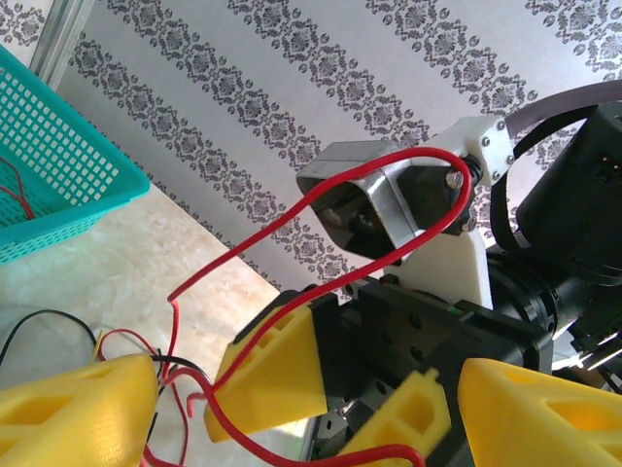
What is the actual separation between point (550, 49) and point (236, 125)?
0.499m

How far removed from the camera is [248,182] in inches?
28.02

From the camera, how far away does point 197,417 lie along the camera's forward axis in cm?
41.4

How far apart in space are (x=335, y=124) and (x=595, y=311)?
0.501 metres

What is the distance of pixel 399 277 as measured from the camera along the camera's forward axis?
7.21 inches

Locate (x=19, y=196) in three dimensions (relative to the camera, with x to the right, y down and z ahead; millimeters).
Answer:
(-349, -50, 464)

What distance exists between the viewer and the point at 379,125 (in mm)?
628

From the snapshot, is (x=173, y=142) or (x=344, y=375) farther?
(x=173, y=142)

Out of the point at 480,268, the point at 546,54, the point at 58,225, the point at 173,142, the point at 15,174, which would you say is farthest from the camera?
the point at 173,142

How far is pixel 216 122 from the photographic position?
68.8 centimetres

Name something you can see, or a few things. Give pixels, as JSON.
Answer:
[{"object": "red cable", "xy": [293, 210]}]

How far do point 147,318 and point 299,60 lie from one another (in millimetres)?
456

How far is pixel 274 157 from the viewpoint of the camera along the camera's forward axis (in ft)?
2.249

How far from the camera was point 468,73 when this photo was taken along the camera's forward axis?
57.4 centimetres

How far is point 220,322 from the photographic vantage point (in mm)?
541

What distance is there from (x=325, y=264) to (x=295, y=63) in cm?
35.6

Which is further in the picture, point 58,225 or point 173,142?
point 173,142

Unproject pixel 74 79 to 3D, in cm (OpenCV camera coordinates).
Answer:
(-43.8, -29.9, 72.0)
